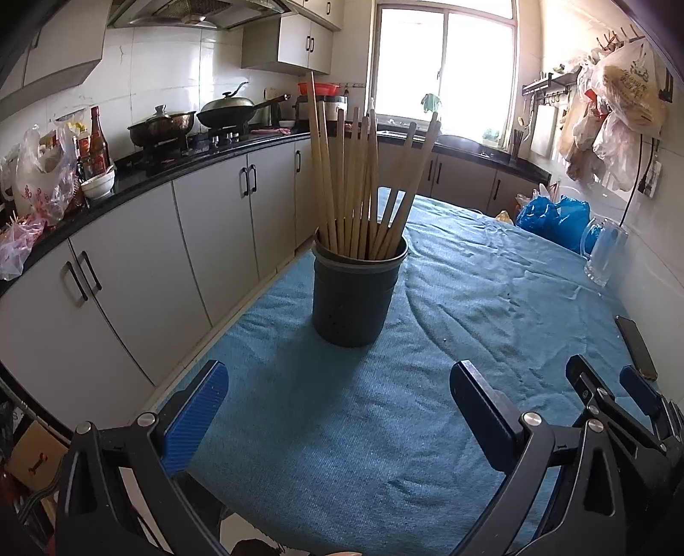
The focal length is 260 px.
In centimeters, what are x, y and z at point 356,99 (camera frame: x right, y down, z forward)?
(13.7, -151.2, 174.3)

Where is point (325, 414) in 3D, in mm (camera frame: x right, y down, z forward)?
(-11, 102, 192)

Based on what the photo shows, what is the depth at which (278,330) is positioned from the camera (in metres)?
0.26

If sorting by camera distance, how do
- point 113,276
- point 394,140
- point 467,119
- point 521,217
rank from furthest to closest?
point 467,119 → point 394,140 → point 521,217 → point 113,276

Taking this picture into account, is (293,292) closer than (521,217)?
Yes

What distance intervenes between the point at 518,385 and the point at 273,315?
0.28 metres

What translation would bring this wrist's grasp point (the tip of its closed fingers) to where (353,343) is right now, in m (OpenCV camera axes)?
(0.014, 0.020, 0.117)

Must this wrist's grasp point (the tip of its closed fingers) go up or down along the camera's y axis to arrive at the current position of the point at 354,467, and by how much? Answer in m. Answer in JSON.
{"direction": "down", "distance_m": 0.096}

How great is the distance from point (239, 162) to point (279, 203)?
1.335 ft

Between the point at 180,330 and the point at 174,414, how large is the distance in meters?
1.03

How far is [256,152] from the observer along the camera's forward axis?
3.288 ft

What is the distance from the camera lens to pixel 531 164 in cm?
132.5

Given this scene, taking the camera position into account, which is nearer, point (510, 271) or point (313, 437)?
point (313, 437)

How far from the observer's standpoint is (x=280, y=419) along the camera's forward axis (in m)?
0.18

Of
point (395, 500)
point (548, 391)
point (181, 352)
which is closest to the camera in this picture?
point (395, 500)

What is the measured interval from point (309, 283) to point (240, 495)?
24.7 cm

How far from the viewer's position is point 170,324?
84.1 cm

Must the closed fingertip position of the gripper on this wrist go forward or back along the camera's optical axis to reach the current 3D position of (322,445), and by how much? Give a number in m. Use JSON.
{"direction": "forward", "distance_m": 0.040}

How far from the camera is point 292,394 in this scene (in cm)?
20.4

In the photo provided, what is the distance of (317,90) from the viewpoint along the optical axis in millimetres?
1554

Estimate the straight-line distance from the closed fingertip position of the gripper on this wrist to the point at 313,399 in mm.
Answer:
96

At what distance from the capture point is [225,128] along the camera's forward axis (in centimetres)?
102.6

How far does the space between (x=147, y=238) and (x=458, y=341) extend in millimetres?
853

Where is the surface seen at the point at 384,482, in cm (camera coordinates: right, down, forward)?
(3.2, 13.9, 14.6)

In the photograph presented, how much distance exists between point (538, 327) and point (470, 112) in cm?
201.7

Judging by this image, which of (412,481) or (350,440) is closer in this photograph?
(412,481)

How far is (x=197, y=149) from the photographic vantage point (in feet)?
2.88
